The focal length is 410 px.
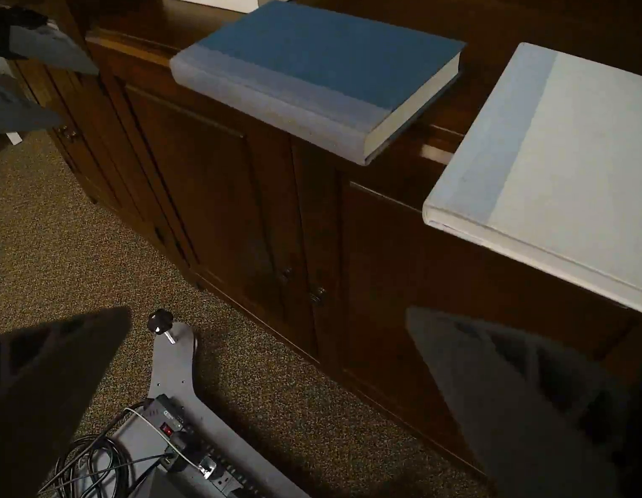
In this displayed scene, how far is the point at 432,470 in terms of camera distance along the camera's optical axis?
34.01 inches

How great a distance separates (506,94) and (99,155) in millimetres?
910

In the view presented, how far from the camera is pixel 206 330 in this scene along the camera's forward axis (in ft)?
3.56

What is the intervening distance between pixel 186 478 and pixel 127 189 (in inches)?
25.72

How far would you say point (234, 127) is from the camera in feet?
1.55

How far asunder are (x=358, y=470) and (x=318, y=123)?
79.7cm

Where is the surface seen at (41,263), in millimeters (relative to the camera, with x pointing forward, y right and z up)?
(1252, -935, -65)

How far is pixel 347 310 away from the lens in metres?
0.63

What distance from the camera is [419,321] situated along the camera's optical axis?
0.353ft

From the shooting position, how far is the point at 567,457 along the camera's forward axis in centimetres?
6.5

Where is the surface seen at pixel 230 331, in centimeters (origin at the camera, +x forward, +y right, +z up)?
(108.0, -23.4, -22.2)

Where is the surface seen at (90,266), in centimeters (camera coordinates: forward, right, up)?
(123.6, -73.6, -6.7)

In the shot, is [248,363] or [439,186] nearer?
[439,186]

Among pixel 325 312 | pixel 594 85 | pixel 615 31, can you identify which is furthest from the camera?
pixel 325 312

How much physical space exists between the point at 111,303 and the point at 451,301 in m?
1.03

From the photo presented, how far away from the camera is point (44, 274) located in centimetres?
122.5

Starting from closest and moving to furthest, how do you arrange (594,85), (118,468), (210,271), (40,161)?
(594,85), (118,468), (210,271), (40,161)

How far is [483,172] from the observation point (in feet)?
0.88

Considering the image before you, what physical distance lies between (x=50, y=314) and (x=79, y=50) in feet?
3.61

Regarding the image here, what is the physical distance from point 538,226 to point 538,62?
0.655 feet

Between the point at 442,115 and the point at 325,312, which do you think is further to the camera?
the point at 325,312

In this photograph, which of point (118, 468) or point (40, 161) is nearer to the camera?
point (118, 468)

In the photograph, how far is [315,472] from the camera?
0.87 meters
